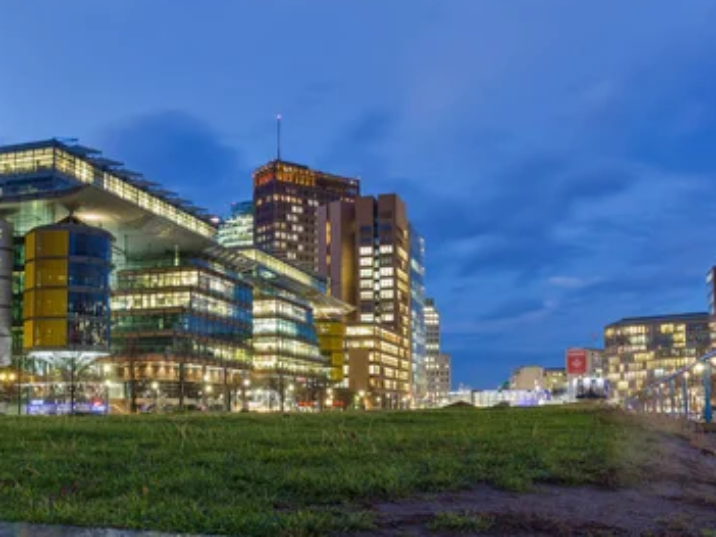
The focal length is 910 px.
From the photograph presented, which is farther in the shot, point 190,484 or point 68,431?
point 68,431

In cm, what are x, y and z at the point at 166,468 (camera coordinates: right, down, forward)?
(-226, 235, 1053)

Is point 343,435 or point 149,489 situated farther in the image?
point 343,435

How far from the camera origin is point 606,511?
353 inches

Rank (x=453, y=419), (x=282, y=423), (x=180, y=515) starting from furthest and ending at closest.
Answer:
(x=453, y=419) → (x=282, y=423) → (x=180, y=515)

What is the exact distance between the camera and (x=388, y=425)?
2286 cm

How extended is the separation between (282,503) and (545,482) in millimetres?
4097

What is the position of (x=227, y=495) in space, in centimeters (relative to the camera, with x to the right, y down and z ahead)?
(-122, 211, 838)

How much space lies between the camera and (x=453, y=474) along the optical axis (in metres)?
10.7

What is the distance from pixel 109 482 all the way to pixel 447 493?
3.54m

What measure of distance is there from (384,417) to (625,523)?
2156cm

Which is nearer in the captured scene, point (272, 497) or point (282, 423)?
point (272, 497)

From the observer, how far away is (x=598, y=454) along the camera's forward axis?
563 inches

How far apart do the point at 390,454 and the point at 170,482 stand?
485 centimetres

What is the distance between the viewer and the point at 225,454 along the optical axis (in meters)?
12.2

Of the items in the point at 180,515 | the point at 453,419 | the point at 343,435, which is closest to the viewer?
the point at 180,515

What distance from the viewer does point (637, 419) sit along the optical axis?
1589 inches

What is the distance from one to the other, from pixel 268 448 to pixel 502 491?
4500 millimetres

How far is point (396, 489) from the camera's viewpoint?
9.26 m

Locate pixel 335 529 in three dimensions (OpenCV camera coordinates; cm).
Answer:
(-17, 201, 697)

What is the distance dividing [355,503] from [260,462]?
3.04 m

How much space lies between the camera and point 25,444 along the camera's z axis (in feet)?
46.5

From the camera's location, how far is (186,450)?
42.9 ft
